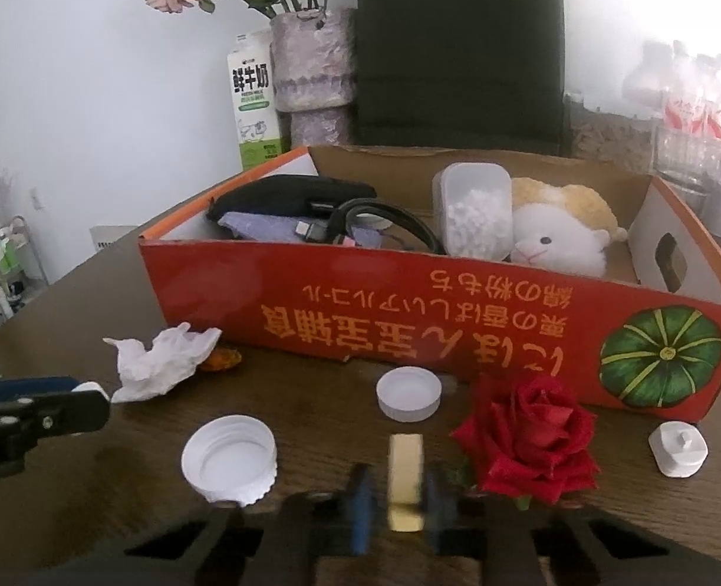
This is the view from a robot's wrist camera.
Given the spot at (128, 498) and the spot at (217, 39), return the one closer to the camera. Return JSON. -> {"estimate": "spot at (128, 498)"}
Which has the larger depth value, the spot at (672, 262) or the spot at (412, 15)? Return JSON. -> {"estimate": "spot at (412, 15)"}
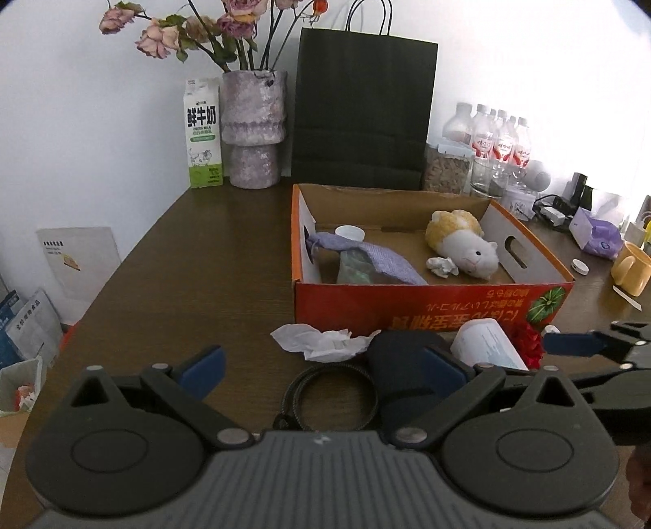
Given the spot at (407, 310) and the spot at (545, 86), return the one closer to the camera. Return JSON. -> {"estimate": "spot at (407, 310)"}
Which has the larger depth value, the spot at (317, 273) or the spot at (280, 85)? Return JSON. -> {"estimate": "spot at (280, 85)"}
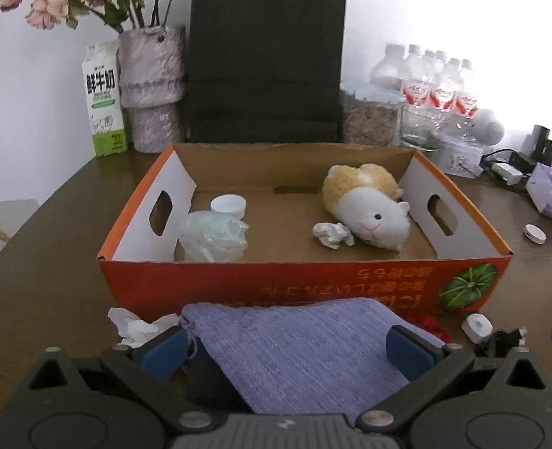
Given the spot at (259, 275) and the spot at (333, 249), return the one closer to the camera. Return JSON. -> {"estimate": "spot at (259, 275)"}
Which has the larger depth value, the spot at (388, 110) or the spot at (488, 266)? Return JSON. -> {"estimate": "spot at (388, 110)"}
